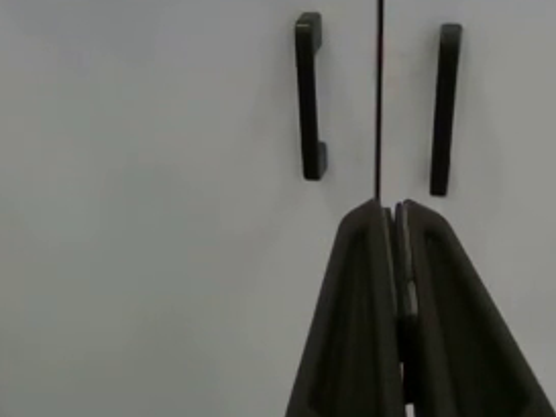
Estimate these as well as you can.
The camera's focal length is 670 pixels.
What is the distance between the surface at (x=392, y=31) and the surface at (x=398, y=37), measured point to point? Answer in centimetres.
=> Roughly 0.5 cm in a straight line.
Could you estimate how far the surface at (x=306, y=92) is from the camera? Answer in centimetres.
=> It's roughly 38.6 cm from the lens.
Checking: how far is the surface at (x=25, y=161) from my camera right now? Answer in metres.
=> Depth: 0.497 m.
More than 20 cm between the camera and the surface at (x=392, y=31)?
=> yes
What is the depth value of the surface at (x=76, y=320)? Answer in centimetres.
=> 56.5 cm from the camera.
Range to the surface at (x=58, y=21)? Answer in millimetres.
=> About 434 mm.
